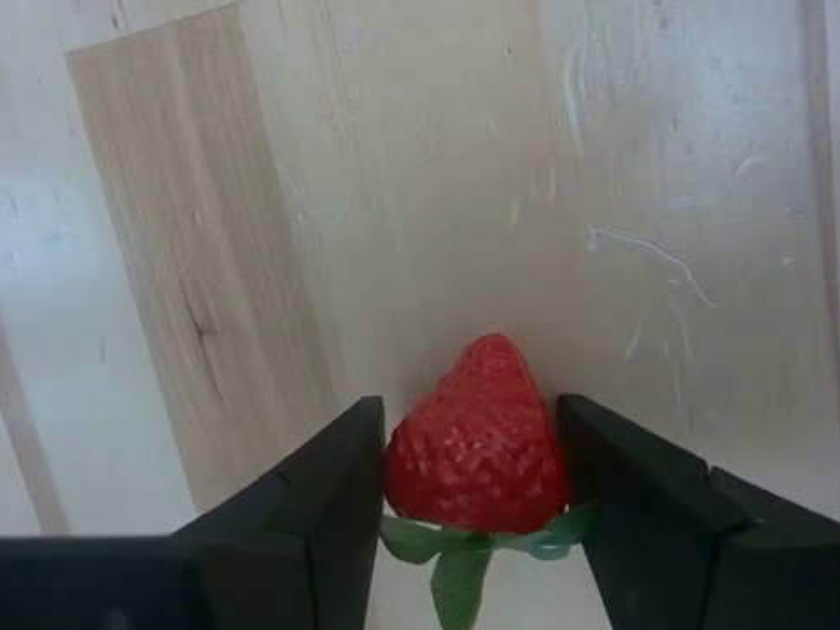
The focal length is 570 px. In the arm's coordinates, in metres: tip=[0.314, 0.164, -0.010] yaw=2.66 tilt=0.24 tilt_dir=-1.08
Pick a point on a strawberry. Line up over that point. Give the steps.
Strawberry: pixel (473, 436)
Going straight down, the gripper lands at: (472, 414)
Error right in the picture ≈ 0.003 m
Error up in the picture ≈ 0.006 m (measured in the arm's xy plane; from this camera angle, the point appears below the landing spot)
Picture right, in the arm's axes = (cos(yaw), sin(yaw)) = (cos(2.66), sin(2.66)) = (-0.886, 0.463)
Picture up, in the arm's axes = (-sin(yaw), cos(yaw)) = (-0.463, -0.886)
Move = error right × picture right + error up × picture up = 0.003 × (-0.886, 0.463) + 0.006 × (-0.463, -0.886) = (-0.005, -0.004) m
Goal = tip + move = (0.314, 0.164) + (-0.005, -0.004) = (0.309, 0.160) m
Length of the move = √((-0.005)² + (-0.004)²) = 0.006 m
Lined up already (within 0.02 m)? 0.006 < 0.02, so yes
